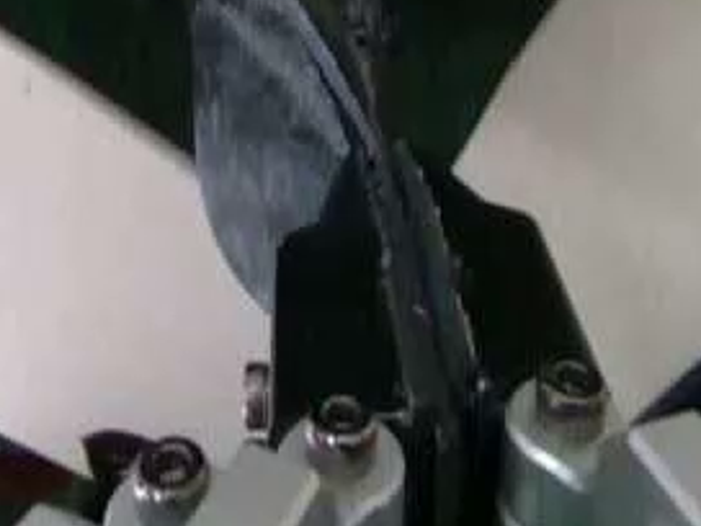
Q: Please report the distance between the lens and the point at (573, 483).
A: Around 9.0 centimetres
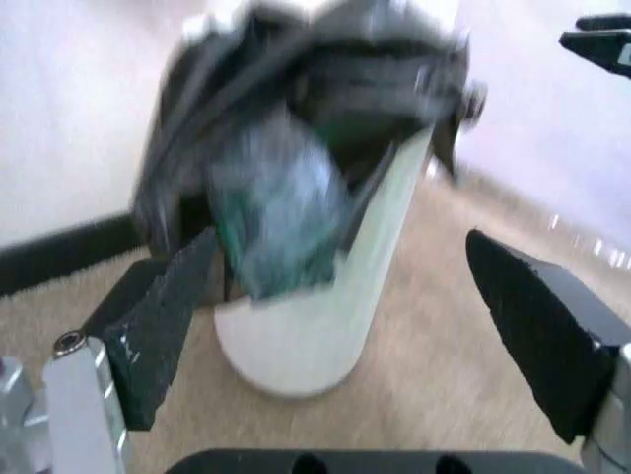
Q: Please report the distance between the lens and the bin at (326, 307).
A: Around 31.5 centimetres
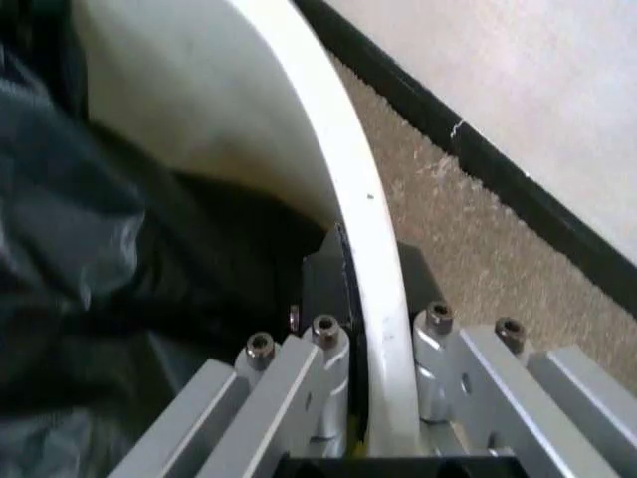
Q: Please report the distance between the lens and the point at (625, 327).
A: Around 33.1 centimetres
